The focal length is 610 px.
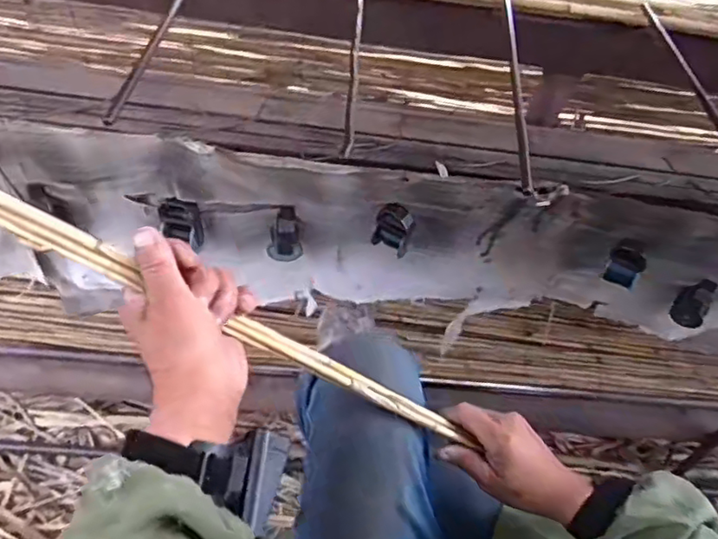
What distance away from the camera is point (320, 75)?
88.2 centimetres

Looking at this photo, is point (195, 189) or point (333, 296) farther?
point (333, 296)

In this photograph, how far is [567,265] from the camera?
907 mm

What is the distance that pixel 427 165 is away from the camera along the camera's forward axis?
0.71 meters

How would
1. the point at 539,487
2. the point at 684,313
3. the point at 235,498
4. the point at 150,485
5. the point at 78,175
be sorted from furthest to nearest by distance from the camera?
the point at 684,313 → the point at 78,175 → the point at 539,487 → the point at 235,498 → the point at 150,485

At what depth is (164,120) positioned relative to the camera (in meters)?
0.70

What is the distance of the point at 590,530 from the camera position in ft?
1.65

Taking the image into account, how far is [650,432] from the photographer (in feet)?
3.99

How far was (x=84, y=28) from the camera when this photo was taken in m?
0.87

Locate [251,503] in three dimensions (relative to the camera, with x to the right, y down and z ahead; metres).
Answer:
(-0.067, 0.147, 0.390)

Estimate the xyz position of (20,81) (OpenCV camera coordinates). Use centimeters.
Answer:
(-36.9, -20.6, 68.8)

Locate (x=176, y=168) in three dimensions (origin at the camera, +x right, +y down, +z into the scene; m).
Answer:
(-0.222, -0.123, 0.758)

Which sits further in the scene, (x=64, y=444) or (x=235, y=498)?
(x=64, y=444)

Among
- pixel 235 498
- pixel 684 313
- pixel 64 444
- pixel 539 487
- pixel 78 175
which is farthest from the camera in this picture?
pixel 64 444

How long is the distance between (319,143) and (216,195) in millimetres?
175

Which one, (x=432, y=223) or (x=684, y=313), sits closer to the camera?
(x=432, y=223)

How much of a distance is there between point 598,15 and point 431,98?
288 millimetres

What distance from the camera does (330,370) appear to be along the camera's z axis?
45.0 centimetres

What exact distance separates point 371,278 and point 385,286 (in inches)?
1.22

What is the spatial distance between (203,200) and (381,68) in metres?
0.32

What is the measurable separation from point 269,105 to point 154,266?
354mm

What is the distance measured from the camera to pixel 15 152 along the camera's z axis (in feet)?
2.47

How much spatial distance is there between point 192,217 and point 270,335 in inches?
16.44
